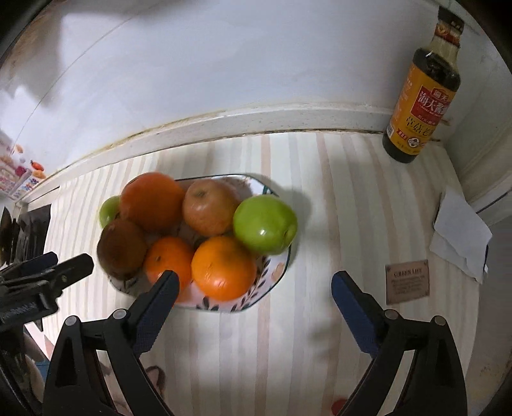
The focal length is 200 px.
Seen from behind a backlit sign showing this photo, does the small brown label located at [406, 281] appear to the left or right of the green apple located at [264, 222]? left
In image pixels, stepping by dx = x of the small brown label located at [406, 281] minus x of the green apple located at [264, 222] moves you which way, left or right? right
